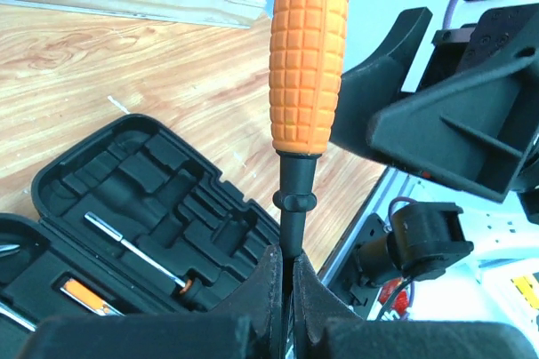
(1) gripper has to go right for the black tool case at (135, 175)?
Solution: no
(2) What's the approach-axis offset to the black tool case from the fingertips? Round it. Answer in a sentence.
Solution: Depth-wise, along the approach, the black tool case lies in front of the fingers by 6 inches.
